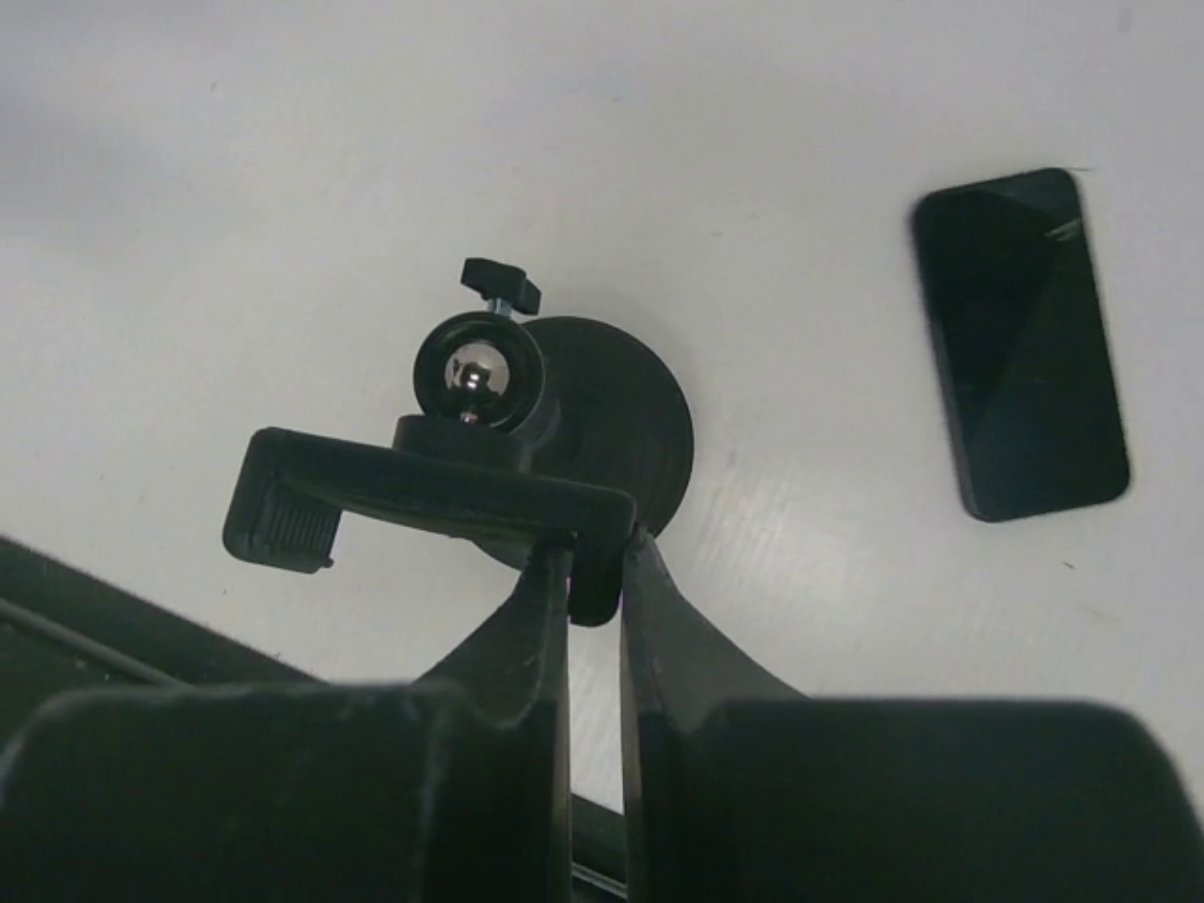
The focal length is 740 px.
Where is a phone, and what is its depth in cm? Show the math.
Position in the image: (1001, 243)
Edges: (990, 181), (1051, 510)
Size in the image = sqrt((1051 - 990)^2 + (510 - 181)^2) = 335 px
Actual size: about 14.6 cm
Depth = focal length * actual size / size in the image = 740 * 14.6 / 335 = 32.3 cm
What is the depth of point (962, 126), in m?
0.33
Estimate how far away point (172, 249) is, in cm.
34.6
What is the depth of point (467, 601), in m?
0.34
